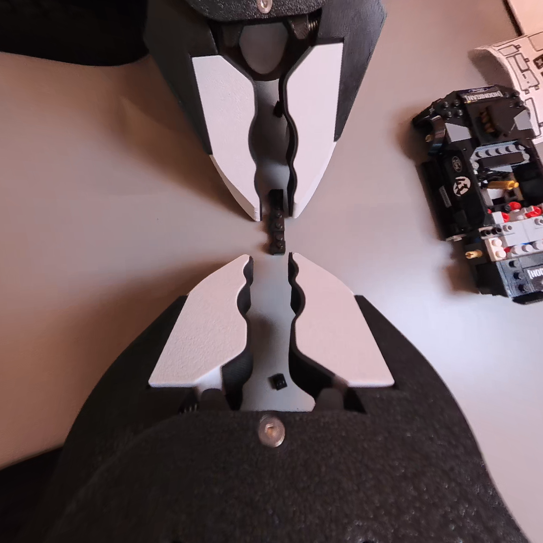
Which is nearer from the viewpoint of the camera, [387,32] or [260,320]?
[260,320]

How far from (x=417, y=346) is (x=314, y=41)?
0.190 m

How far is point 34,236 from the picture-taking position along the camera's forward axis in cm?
16.4

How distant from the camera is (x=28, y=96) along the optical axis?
181mm

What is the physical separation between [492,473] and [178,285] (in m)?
0.250

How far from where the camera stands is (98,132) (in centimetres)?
17.9

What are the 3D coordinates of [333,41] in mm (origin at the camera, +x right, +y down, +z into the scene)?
(28, -103, 102)

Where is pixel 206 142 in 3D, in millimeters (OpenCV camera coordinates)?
(-35, -70, 124)

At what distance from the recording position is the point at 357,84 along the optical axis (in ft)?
0.367

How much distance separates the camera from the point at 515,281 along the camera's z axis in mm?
147

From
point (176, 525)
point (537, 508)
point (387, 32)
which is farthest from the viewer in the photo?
point (387, 32)

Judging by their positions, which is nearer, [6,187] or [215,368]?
[215,368]

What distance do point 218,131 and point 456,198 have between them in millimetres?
174

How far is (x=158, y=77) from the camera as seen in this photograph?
189 mm

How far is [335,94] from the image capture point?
0.374 feet

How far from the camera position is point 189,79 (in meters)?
0.106

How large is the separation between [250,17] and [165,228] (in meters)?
0.126

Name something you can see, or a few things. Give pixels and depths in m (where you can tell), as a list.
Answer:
- part-built black car (484, 188)
- small black brick (278, 383): 0.152 m
